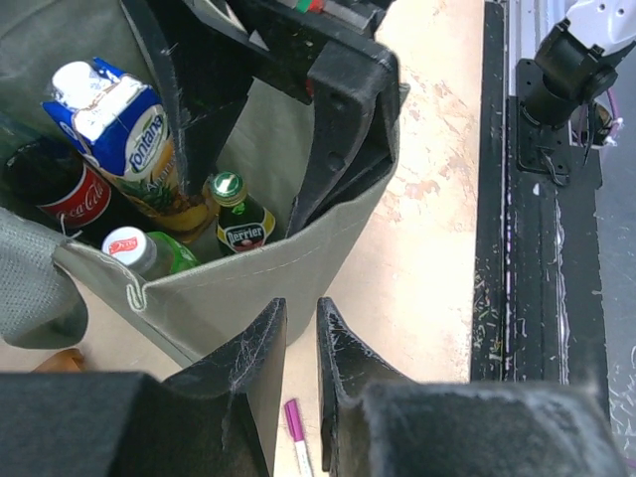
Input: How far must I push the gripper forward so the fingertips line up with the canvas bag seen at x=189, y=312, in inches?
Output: 0.9 in forward.
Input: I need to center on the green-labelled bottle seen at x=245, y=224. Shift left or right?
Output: The green-labelled bottle seen at x=245, y=224? left.
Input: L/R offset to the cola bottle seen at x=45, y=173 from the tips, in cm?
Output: 21.7 cm left or so.
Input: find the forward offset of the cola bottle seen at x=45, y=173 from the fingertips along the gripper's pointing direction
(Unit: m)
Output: About 0.171 m, forward only.
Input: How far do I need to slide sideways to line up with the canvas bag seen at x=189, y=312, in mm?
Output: Around 58 mm left.
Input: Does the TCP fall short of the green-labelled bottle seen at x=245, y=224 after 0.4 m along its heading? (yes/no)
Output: no
